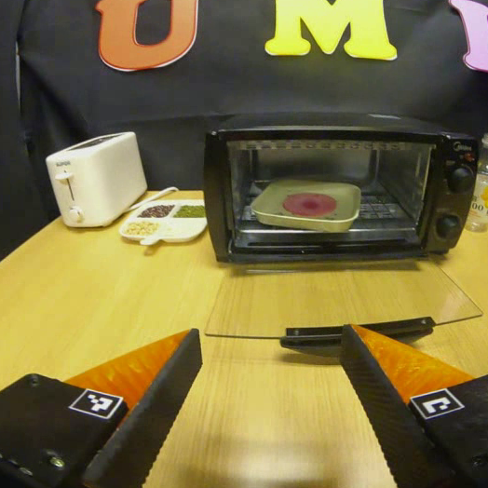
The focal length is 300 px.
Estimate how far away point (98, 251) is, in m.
0.41
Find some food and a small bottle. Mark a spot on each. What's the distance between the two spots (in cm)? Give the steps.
Food: at (313, 205), depth ≈ 42.1 cm
Small bottle: at (487, 186), depth ≈ 39.3 cm
Difference across the image ≈ 29.2 cm
Depth difference = 42.1 - 39.3 = 2.8 cm
Distance = sqrt(difference across the image^2 + depth difference^2) = sqrt(29.2^2 + 2.8^2) = 29.3 cm
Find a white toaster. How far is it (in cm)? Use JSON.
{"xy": [98, 177], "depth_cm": 44.2}
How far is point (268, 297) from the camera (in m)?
0.33
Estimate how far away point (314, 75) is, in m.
0.65
